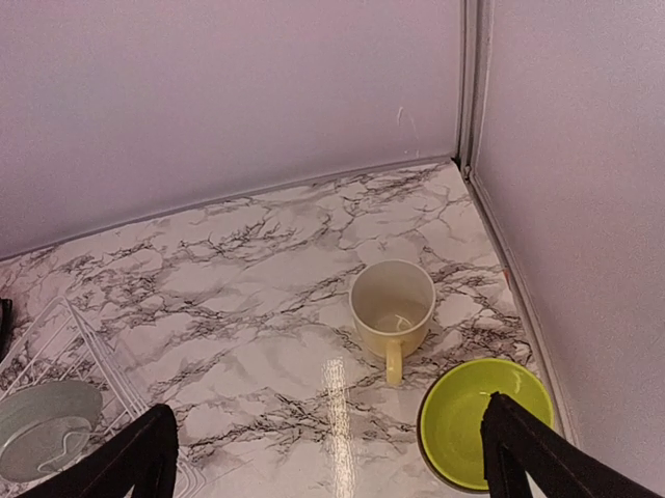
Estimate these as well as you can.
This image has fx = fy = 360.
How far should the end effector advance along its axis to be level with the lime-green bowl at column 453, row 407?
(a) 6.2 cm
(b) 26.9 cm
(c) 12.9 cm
c
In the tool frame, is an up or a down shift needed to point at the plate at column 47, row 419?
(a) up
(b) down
b
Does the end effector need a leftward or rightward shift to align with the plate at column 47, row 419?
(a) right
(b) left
b
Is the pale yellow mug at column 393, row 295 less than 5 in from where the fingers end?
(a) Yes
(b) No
b
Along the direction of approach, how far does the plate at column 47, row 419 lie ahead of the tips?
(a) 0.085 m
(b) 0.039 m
a
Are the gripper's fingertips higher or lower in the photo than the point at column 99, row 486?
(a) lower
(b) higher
b
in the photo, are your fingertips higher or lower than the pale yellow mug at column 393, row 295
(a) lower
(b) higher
a
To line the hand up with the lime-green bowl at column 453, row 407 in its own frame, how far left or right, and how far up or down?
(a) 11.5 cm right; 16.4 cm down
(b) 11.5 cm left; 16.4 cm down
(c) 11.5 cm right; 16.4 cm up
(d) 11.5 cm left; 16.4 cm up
a
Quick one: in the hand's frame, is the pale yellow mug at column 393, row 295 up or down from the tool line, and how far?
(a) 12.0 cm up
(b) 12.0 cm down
b
